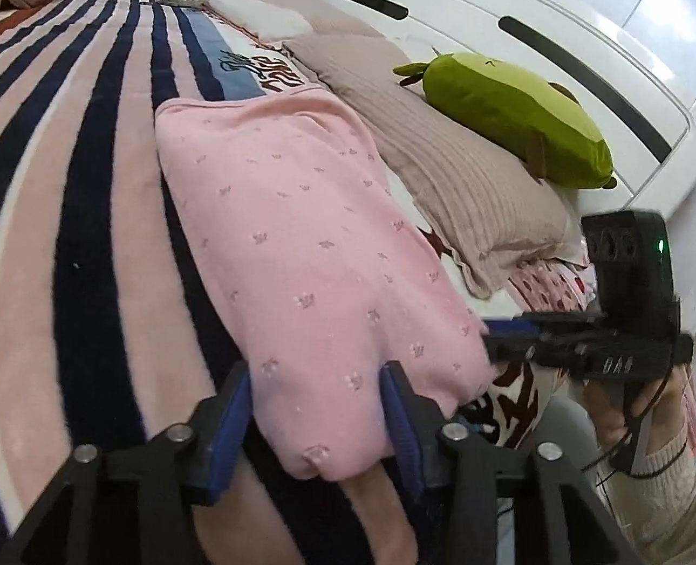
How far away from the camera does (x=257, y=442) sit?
0.119 meters

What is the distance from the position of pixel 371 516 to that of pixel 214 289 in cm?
12.7

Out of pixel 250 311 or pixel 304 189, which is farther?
pixel 304 189

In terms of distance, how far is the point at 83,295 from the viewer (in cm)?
11.4

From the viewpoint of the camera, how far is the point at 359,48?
558 mm

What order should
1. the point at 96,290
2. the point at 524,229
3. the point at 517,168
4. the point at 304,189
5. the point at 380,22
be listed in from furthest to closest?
the point at 380,22
the point at 517,168
the point at 524,229
the point at 304,189
the point at 96,290

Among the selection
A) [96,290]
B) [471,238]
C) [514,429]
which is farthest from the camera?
[471,238]

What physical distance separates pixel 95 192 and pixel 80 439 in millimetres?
144

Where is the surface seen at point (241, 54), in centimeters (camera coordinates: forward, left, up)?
(49.8, 19.2, 44.0)

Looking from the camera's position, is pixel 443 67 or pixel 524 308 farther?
pixel 443 67

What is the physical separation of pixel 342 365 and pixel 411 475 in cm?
5.4

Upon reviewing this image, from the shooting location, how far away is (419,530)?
0.127 metres

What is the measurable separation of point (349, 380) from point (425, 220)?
0.883 feet

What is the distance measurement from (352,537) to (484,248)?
0.289 metres

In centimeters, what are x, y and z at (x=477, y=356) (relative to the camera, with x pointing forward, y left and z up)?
(17.1, -7.3, -4.0)

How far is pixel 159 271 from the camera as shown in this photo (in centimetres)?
14.6

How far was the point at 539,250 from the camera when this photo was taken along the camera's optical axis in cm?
42.2

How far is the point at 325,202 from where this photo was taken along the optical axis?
0.559 ft

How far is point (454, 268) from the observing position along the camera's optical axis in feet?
1.019

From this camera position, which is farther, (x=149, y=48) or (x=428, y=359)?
(x=149, y=48)

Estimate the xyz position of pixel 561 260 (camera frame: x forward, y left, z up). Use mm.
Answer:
(517, -397, 40)

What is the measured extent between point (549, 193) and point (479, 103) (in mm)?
174

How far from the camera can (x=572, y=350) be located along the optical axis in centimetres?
15.5
